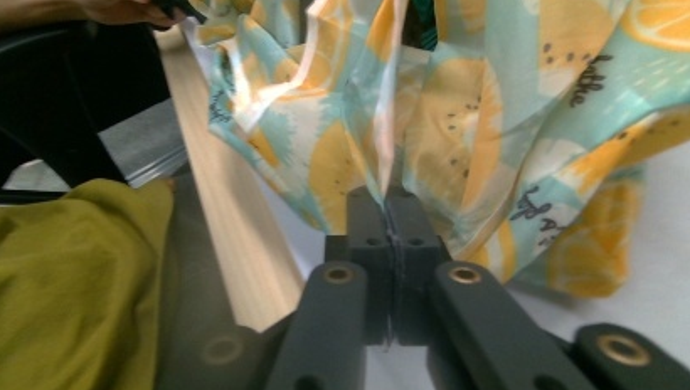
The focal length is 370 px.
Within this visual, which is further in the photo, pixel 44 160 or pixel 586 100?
pixel 44 160

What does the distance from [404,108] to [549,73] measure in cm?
4.1

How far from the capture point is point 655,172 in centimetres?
15.7

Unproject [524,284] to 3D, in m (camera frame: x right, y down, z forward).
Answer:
(0.070, 0.035, 0.143)

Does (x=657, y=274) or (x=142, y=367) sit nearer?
(x=657, y=274)

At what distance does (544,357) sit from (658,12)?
0.075 metres

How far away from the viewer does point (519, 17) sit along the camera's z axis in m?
0.081

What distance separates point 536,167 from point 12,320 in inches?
12.41

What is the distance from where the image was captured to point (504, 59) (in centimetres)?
8.5

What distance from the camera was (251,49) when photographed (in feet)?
0.599

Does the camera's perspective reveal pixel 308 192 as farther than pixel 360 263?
Yes

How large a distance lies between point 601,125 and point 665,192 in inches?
4.16

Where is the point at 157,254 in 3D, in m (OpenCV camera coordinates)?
(-0.162, 0.051, 0.314)

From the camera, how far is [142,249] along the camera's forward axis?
31.7cm

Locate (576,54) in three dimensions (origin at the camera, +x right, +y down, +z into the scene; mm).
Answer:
(50, -30, 78)

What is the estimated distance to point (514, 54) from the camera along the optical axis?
8.3 centimetres

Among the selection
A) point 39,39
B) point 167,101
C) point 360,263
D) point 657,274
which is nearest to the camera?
point 360,263

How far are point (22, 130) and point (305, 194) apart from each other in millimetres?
446

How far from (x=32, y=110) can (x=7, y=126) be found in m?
0.035

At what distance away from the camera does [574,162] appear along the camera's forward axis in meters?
0.084

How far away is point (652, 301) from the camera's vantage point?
116 millimetres

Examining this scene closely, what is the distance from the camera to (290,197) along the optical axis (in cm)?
15.9

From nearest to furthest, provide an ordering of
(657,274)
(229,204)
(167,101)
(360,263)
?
(360,263)
(657,274)
(229,204)
(167,101)
